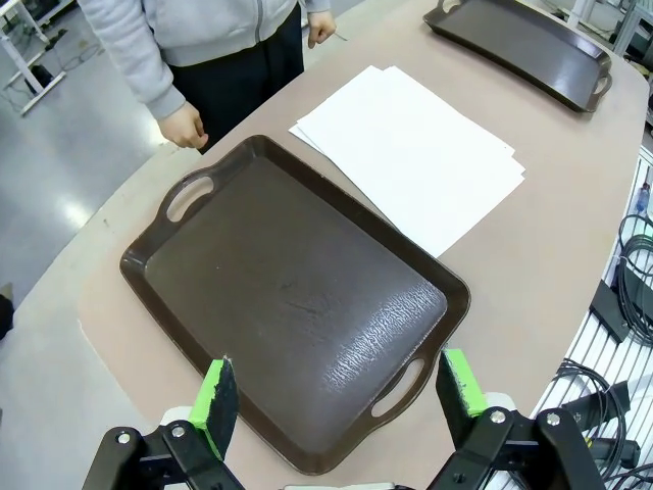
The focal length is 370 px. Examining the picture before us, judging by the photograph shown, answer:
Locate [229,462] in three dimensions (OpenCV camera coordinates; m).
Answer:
(-0.118, 0.257, 0.385)

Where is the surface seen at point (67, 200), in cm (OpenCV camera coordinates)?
(-146.5, -28.4, 171.4)

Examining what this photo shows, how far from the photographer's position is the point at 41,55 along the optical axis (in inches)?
97.66

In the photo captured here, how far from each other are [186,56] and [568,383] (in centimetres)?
90.6

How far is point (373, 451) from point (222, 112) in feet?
2.372

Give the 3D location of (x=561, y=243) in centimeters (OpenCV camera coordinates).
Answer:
(34.1, -1.0, 45.9)

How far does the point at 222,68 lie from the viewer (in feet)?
2.168

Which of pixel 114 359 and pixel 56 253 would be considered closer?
pixel 114 359

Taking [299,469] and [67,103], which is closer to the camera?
[299,469]

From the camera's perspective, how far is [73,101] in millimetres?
2081

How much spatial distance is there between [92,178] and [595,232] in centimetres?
219.5

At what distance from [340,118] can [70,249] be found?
1.689 metres

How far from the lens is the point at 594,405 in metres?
0.467

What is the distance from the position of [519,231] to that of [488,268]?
0.264ft

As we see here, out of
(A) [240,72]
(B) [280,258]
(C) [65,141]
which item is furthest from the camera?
(C) [65,141]

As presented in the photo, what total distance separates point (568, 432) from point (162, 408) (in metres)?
0.466

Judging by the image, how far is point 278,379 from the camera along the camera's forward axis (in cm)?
41.9

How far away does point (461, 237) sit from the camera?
474mm

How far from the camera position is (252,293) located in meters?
0.462

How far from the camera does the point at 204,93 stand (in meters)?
0.700

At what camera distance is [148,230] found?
0.486 m

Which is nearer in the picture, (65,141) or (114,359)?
(114,359)

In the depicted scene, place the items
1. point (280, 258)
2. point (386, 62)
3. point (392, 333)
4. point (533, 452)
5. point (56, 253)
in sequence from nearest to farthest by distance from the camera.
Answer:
1. point (533, 452)
2. point (392, 333)
3. point (280, 258)
4. point (386, 62)
5. point (56, 253)
